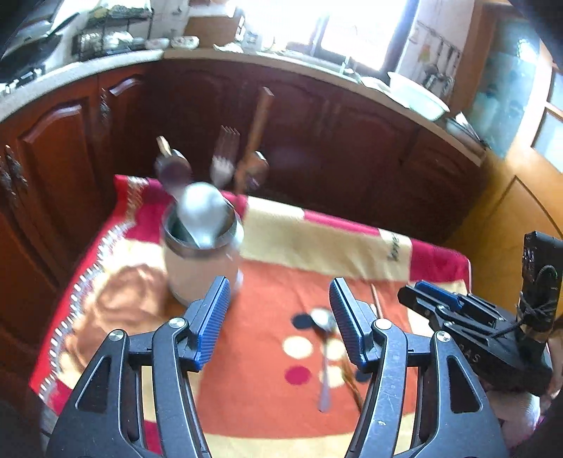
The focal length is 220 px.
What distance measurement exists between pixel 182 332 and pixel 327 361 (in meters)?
0.25

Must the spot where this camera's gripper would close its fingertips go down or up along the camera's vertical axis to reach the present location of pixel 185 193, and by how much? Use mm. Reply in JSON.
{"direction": "up", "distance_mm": 74}

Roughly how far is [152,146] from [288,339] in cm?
112.5

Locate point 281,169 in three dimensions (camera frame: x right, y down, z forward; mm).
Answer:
(13, -302, 1037)

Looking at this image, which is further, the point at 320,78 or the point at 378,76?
the point at 378,76

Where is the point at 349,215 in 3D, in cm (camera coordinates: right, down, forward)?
(39.9, -8.7, 117.4)

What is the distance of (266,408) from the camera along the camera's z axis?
0.20 m

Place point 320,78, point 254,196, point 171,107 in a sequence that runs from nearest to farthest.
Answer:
point 320,78
point 171,107
point 254,196

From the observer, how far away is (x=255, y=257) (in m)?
0.34

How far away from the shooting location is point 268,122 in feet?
2.87

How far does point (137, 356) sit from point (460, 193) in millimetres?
1410

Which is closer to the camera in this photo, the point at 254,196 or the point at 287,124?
the point at 287,124

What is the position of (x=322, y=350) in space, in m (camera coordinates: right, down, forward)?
(0.061, 0.166, 0.267)

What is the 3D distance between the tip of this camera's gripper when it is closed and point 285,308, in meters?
0.19

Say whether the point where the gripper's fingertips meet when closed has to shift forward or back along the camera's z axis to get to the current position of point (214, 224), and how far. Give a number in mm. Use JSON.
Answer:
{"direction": "forward", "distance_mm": 105}

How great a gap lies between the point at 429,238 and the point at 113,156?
1763 millimetres

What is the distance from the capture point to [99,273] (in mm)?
252

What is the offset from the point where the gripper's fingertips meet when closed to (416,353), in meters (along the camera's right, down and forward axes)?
(0.055, 0.014, -0.067)

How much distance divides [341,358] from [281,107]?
902mm

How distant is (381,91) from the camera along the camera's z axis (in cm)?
68.8

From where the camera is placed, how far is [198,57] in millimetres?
659

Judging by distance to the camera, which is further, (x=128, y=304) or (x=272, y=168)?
(x=272, y=168)

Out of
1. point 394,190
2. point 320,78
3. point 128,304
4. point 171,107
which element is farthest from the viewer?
point 394,190

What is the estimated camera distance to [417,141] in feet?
2.60

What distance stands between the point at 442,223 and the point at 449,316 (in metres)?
1.30

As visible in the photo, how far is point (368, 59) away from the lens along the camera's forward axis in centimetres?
101.1

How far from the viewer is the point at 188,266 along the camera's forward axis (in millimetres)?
203
